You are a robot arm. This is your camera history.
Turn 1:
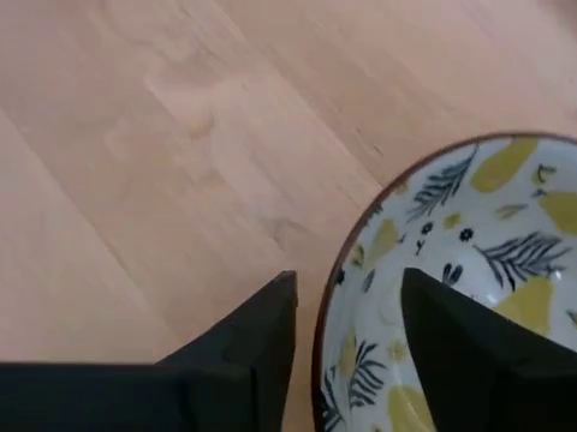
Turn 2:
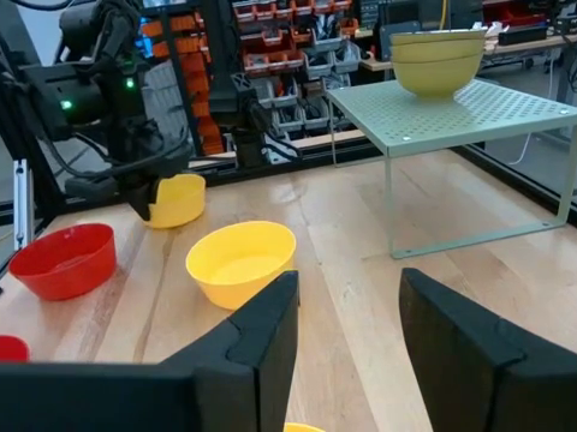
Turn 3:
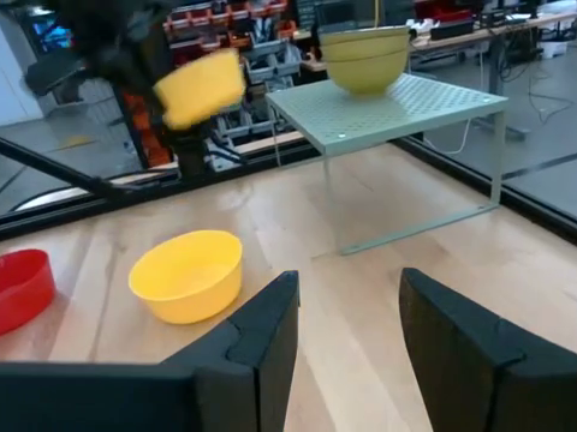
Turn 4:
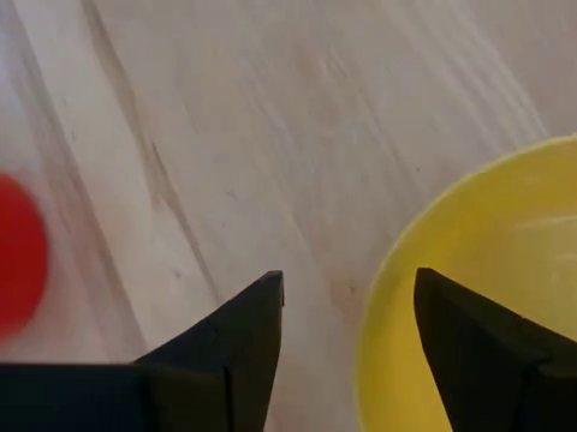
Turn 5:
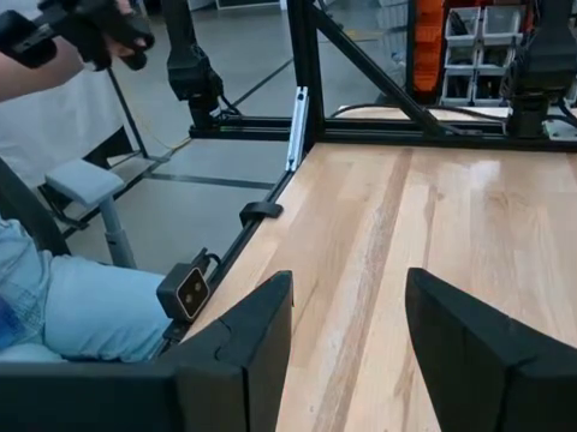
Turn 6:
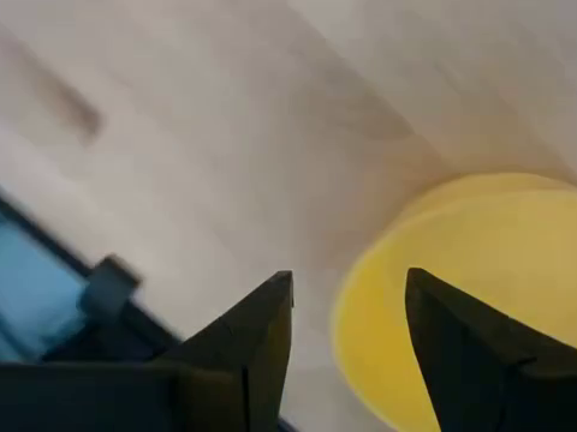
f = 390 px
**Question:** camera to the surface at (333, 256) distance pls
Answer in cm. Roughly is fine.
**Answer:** 18 centimetres.

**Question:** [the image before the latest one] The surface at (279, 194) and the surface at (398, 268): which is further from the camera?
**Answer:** The surface at (279, 194).

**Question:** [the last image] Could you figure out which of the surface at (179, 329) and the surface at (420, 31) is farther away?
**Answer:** The surface at (179, 329).

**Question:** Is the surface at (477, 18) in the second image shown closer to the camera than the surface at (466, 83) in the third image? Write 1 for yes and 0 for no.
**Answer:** 1

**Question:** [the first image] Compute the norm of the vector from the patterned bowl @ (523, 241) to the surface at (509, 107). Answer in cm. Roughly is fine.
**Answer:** 7 centimetres.

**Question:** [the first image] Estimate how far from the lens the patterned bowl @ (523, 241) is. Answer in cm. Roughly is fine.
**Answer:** 12 centimetres.

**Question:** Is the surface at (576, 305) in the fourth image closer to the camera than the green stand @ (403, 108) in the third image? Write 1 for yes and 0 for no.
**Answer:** 1

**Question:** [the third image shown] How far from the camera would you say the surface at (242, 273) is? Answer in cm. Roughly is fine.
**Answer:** 42 centimetres.

